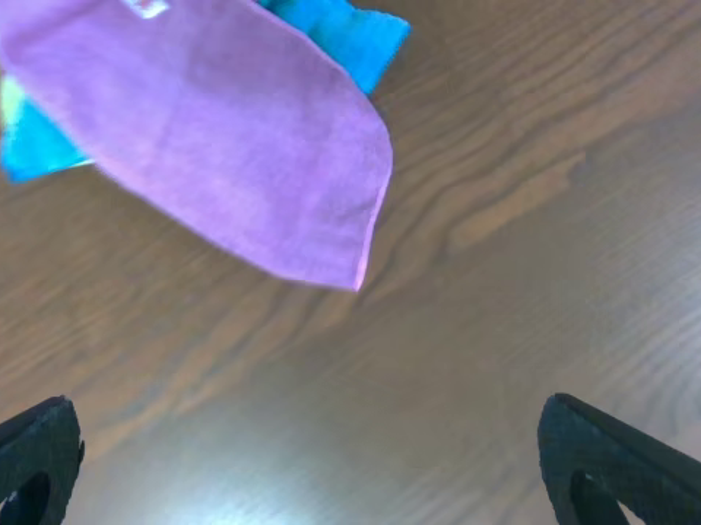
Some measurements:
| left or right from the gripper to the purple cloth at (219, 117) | left |
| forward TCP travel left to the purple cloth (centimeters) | 23.8 |
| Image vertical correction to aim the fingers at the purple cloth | up |
